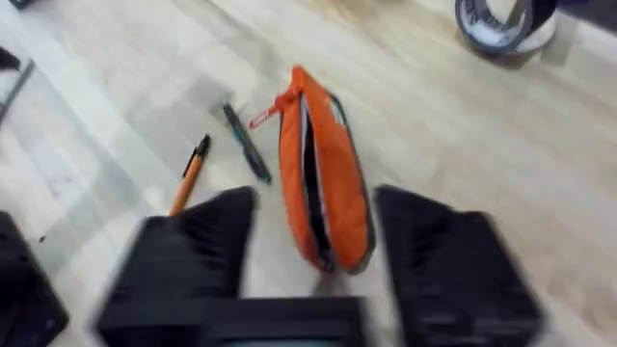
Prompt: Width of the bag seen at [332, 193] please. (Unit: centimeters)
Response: 8.6 cm

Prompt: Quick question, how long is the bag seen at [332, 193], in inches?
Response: 8.0 in

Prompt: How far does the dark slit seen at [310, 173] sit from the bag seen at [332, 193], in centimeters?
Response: 2.9 cm

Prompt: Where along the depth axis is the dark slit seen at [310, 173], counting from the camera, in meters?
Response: 0.322 m

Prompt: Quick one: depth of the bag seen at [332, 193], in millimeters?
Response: 332 mm

